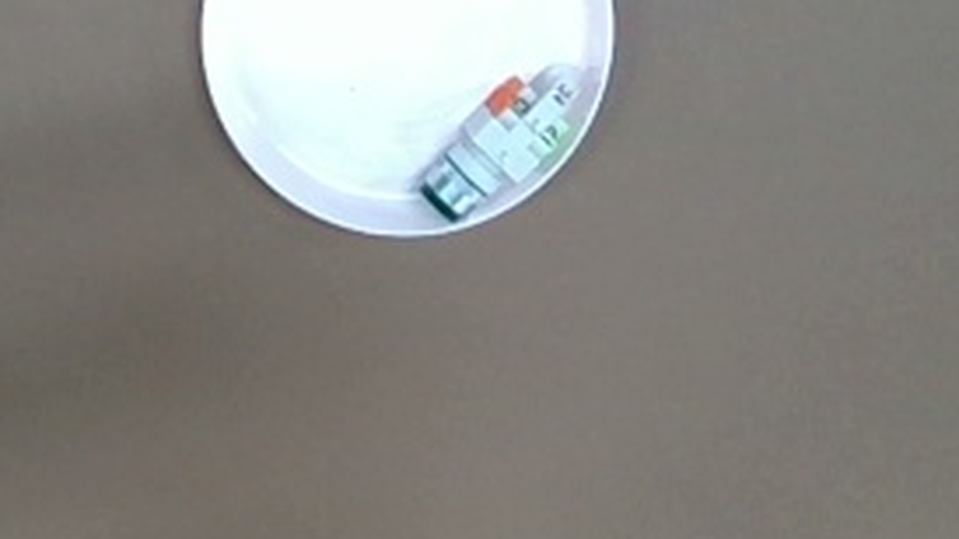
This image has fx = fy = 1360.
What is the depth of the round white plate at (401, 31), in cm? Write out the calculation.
Physical size ≈ 18.5 cm
Edges: (204, 31), (610, 31)
Apparent size = 610 − 204 = 406 px
Depth = focal length × physical size ÷ apparent size = 1360 × 18.5 ÷ 406 = 62.0 cm
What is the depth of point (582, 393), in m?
0.659
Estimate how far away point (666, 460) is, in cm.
66.6
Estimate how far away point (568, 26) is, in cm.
62.3
